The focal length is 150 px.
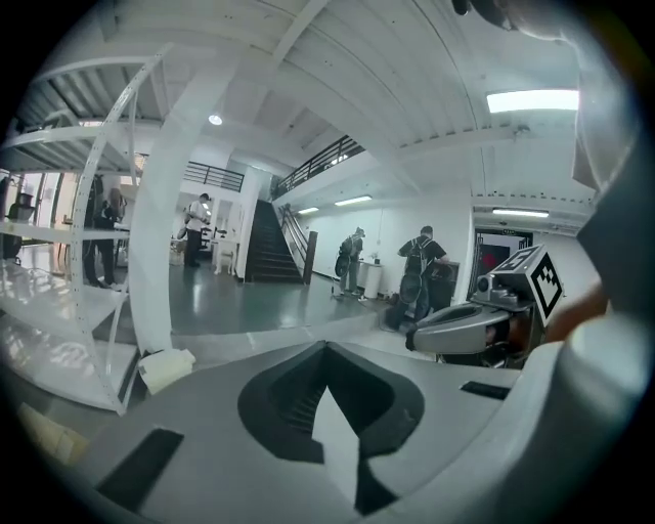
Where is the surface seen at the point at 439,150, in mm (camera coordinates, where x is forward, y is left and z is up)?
(1596, -1520, 1524)

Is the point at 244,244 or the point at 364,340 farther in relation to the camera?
the point at 244,244

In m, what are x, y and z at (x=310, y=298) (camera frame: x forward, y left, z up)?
(2.711, 0.345, -0.680)

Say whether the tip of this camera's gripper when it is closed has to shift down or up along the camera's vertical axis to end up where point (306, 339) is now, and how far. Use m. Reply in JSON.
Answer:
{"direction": "down", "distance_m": 0.842}

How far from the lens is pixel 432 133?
5.008ft

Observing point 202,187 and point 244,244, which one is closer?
point 244,244

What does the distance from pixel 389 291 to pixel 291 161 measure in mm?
6871

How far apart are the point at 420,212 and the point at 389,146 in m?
1.674

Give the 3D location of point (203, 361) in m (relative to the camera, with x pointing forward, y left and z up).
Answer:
(0.981, 1.114, -0.893)

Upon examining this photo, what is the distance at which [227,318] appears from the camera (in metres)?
1.365

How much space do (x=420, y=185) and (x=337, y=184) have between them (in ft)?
6.181

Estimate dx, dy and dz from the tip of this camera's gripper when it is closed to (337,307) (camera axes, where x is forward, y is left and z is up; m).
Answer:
(2.331, -0.113, -0.712)

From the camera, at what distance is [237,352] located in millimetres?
1178

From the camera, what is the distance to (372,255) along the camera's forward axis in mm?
3988

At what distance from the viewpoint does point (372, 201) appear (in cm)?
415.0

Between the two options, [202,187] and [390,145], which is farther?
[202,187]

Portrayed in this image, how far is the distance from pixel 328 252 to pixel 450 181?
4112 millimetres

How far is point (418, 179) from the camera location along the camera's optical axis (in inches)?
104.53

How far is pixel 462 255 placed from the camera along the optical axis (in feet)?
7.582

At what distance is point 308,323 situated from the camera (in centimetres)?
168.5

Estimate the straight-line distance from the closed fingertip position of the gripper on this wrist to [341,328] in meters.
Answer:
2.040

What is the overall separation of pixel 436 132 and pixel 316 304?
10.231ft

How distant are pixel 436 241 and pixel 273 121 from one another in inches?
266.71

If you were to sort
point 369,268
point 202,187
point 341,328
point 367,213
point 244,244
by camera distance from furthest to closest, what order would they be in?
point 202,187 → point 367,213 → point 369,268 → point 244,244 → point 341,328

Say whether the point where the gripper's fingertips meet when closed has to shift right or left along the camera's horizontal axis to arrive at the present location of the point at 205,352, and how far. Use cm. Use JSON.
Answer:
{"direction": "left", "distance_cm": 108.2}

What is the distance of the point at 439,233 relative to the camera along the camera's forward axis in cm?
268.3

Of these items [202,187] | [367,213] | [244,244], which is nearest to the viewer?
[244,244]
